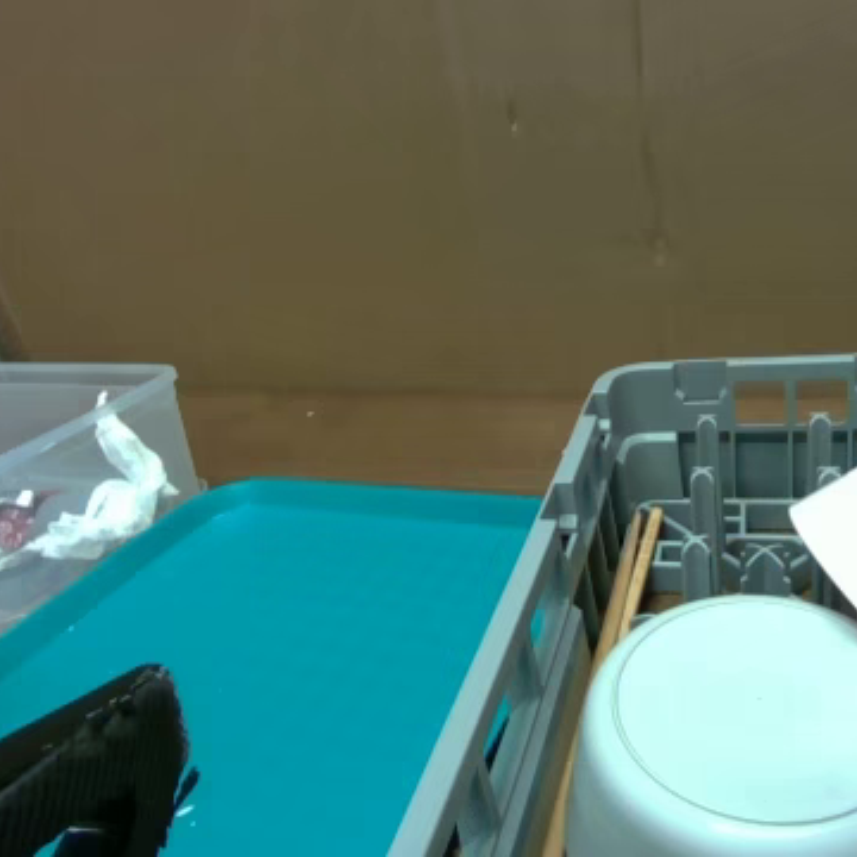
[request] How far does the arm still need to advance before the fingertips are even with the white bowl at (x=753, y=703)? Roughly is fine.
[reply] Along the tool axis, the white bowl at (x=753, y=703) sits beyond the tool tip by 9 centimeters.
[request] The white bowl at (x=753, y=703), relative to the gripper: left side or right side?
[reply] The white bowl at (x=753, y=703) lies to the gripper's right.
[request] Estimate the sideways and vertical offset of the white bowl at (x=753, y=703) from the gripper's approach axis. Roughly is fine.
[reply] The alignment correction needed for the white bowl at (x=753, y=703) in the end effector's frame is 6 centimeters right and 8 centimeters down.
